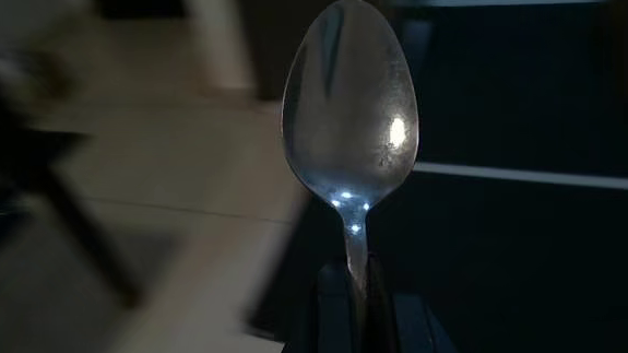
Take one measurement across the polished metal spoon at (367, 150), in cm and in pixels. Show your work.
Real size ≈ 4.0 cm
Endpoints: (285, 150), (416, 150)
Apparent size = 416 - 285 = 131 px
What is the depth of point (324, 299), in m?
0.09
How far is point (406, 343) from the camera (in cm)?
7.6
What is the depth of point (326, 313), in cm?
8.4
